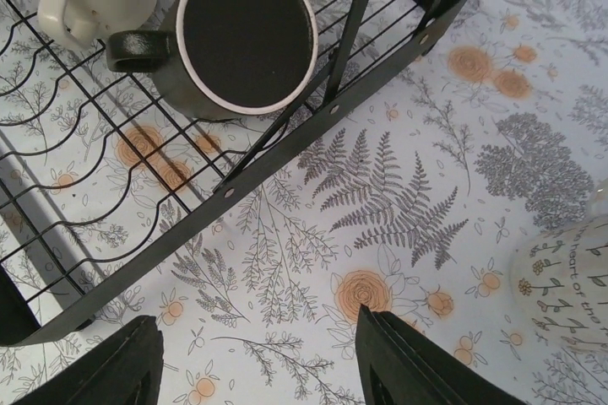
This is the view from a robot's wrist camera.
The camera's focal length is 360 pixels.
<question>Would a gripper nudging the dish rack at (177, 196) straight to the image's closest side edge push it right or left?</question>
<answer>left</answer>
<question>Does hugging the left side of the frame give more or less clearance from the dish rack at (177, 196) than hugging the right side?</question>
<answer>less</answer>
